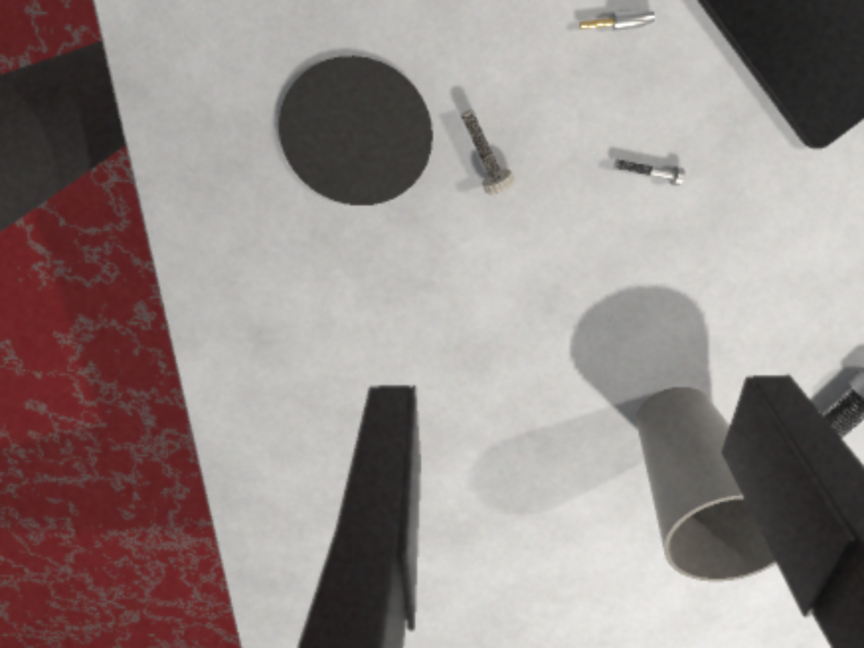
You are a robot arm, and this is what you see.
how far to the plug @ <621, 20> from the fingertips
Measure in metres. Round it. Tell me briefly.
0.25 m in a straight line.
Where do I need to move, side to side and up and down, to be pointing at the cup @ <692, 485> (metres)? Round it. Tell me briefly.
Go 0.12 m right and 0.22 m down.
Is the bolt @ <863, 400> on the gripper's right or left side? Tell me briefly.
Right, that's it.
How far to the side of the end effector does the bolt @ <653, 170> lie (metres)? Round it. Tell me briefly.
Looks like 0.10 m right.
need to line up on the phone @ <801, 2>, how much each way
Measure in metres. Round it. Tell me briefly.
Roughly 0.16 m right and 0.04 m up.
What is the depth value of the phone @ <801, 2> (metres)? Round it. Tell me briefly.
Around 0.30 m.
